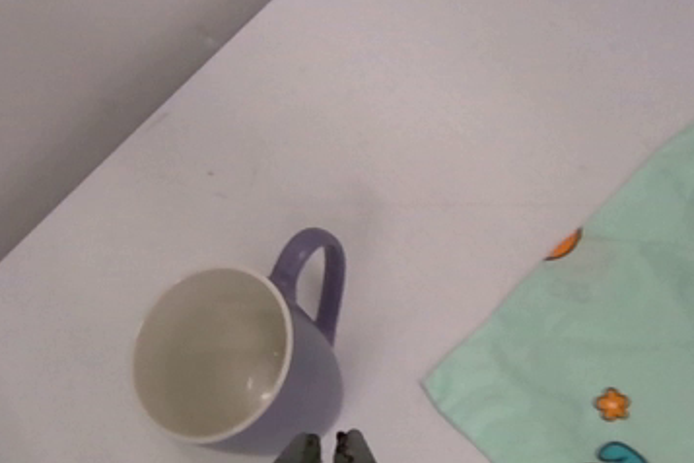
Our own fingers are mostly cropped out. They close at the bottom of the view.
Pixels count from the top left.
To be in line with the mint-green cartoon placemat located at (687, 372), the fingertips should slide 6.5 in to the right.
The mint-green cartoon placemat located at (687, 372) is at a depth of 14.4 in.
